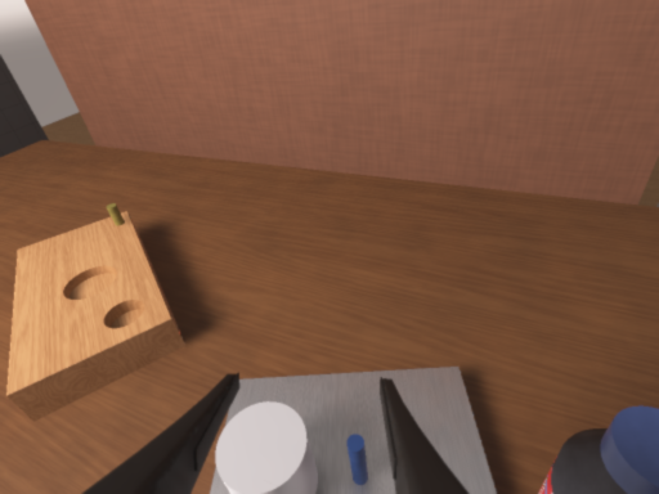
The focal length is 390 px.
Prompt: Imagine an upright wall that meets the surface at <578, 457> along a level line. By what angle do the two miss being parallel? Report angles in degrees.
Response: 28 degrees

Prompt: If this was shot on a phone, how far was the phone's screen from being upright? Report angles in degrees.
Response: 37 degrees

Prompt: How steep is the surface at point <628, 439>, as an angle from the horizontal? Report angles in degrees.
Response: 0 degrees

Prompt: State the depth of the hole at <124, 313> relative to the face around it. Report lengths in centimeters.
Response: 1.2 cm

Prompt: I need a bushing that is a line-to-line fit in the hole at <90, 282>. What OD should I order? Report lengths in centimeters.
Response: 4.7 cm

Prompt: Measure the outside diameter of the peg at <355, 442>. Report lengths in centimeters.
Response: 0.9 cm

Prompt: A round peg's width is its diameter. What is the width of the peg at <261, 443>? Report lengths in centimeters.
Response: 4.6 cm

